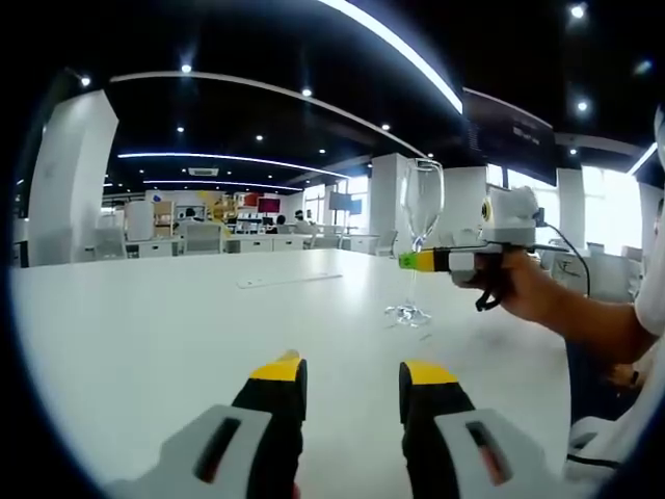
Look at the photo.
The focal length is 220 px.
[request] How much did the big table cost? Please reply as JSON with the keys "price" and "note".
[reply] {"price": null, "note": "The photo can't show what the table cost."}
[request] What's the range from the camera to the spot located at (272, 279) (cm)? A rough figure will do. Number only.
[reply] 57
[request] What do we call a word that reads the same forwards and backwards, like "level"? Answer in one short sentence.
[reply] A word like that is called a palindrome.
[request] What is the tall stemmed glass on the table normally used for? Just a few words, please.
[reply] Drinking wine or champagne
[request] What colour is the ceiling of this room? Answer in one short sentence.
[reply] The ceiling is black.
